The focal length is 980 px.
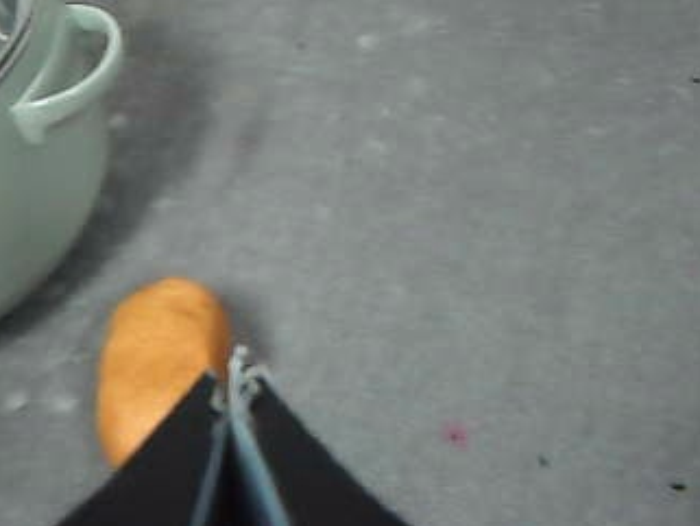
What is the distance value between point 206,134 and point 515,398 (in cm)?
23.2

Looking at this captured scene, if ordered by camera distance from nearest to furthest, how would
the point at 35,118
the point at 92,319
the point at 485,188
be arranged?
the point at 35,118, the point at 92,319, the point at 485,188

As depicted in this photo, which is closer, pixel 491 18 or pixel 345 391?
pixel 345 391

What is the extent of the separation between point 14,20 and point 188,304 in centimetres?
16.3

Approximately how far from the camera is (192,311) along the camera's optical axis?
0.422 m

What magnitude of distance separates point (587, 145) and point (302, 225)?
0.518 ft

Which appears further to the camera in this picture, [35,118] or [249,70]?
[249,70]

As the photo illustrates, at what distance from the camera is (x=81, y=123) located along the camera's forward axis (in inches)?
18.05

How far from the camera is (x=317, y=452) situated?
0.105m

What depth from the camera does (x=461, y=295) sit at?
0.482 m

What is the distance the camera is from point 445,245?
50.1cm

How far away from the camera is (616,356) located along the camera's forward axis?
1.506 ft

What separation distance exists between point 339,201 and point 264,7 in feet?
0.573

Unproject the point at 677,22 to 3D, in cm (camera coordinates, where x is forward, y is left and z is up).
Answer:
(59.0, -18.8, 14.0)

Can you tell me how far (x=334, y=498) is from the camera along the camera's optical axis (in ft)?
0.316

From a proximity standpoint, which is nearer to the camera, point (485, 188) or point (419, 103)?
point (485, 188)

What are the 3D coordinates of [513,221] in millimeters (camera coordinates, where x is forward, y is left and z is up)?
(508, -82, 21)

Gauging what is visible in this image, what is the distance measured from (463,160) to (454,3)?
0.436 ft

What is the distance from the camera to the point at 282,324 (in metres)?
0.478

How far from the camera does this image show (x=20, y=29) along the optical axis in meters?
0.418

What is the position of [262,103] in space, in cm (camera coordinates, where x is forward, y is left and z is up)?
(57.1, 5.1, 9.4)

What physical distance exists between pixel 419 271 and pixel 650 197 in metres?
0.123

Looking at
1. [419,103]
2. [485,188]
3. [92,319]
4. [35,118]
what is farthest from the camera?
[419,103]
